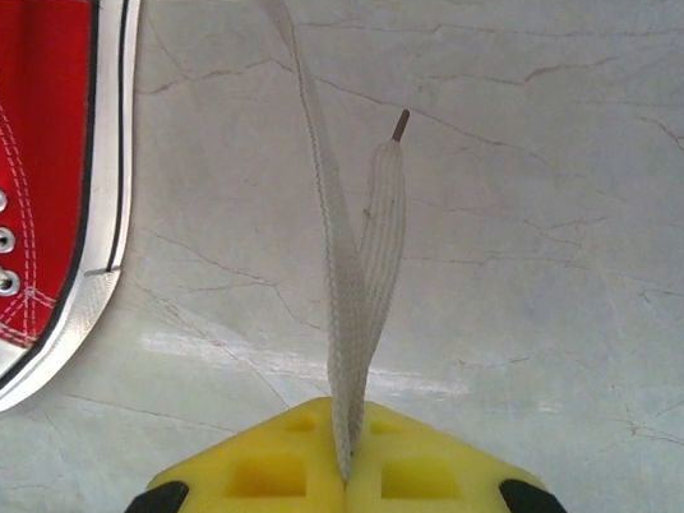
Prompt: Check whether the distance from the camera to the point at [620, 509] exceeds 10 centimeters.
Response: Yes.

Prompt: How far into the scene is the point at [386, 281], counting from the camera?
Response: Around 18.9 centimeters.

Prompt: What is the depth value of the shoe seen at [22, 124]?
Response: Around 17.5 centimeters.

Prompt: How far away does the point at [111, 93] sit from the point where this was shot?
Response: Around 18.1 centimeters.

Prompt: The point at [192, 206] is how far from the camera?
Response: Around 20.2 centimeters.

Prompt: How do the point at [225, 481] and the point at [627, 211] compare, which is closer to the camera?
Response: The point at [225, 481].

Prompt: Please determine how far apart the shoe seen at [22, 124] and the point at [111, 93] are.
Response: Around 3.3 centimeters.

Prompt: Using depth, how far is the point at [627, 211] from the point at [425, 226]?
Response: Around 6.7 centimeters.

